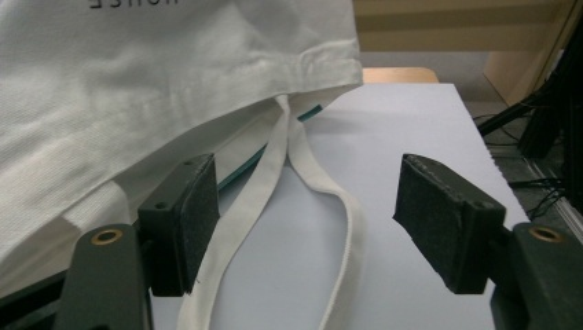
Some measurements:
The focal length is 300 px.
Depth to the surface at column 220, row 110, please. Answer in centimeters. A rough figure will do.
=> about 21 cm
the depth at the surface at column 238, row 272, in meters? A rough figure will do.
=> about 0.20 m
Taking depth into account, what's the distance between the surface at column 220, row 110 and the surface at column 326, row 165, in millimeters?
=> about 114 mm
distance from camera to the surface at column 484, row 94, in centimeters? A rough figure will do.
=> about 176 cm
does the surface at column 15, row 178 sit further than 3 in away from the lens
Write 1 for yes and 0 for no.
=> 1
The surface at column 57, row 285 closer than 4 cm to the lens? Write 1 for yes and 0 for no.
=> 0
